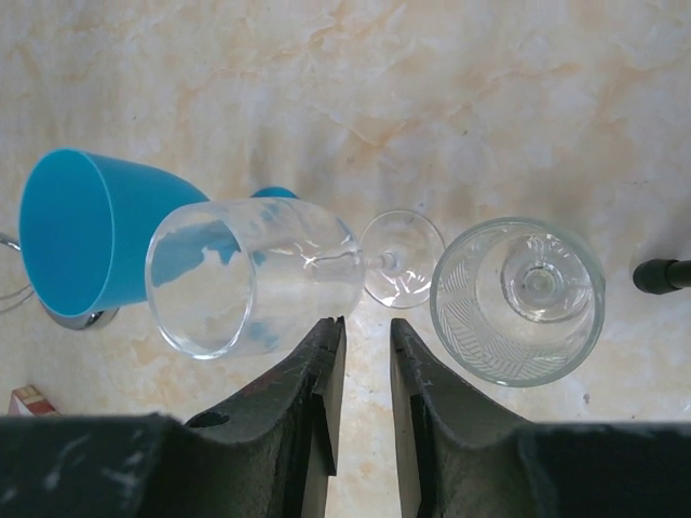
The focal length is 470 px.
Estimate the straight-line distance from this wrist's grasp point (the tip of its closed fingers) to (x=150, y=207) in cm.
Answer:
14.8

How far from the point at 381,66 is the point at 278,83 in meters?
0.09

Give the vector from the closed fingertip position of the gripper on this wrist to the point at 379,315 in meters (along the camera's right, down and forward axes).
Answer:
(0.019, 0.020, 0.189)

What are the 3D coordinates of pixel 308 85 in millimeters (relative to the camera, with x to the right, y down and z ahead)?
(-28, -133, 361)

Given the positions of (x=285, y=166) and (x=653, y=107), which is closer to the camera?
(x=653, y=107)

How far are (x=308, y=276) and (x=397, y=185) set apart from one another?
15.9cm

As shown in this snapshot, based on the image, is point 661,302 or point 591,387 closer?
point 661,302

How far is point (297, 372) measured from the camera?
9.7 cm

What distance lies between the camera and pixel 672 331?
0.799 ft

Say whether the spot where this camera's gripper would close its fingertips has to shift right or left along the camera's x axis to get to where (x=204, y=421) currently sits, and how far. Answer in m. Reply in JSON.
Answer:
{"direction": "left", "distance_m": 0.028}

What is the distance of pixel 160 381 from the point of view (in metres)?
0.47

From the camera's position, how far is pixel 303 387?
0.294 feet

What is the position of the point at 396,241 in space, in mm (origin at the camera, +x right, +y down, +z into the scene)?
(37, -13, 328)

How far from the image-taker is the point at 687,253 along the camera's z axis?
238mm

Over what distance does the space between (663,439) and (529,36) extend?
29.9cm

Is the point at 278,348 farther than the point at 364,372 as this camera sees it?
No

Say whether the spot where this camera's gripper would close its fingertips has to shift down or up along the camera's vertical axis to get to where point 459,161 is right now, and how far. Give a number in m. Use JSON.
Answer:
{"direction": "up", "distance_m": 0.085}

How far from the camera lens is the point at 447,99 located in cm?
30.4

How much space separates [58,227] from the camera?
0.27m

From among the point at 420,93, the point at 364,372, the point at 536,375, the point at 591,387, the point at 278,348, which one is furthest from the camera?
the point at 364,372

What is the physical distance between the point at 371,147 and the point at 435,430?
289 millimetres

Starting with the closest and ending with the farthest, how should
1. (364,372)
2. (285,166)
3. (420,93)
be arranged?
(420,93) < (364,372) < (285,166)

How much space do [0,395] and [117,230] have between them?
0.57m

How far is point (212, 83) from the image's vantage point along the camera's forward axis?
0.41 m

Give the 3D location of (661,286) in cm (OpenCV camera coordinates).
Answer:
(16.2, 1.4, 22.8)

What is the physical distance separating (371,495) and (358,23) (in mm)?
349

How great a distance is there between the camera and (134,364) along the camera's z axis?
489mm
